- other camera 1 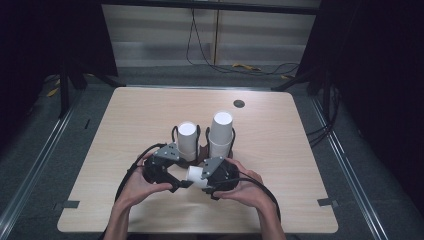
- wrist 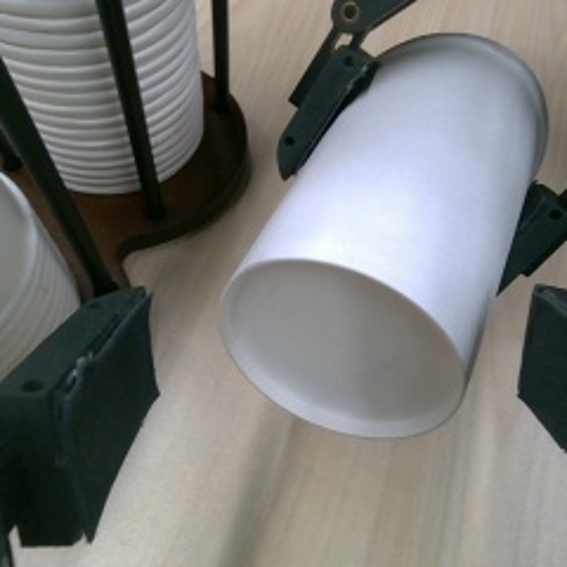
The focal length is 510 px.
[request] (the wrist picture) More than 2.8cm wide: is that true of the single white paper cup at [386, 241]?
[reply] Yes.
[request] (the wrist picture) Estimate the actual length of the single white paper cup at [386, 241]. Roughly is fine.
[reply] 11cm.
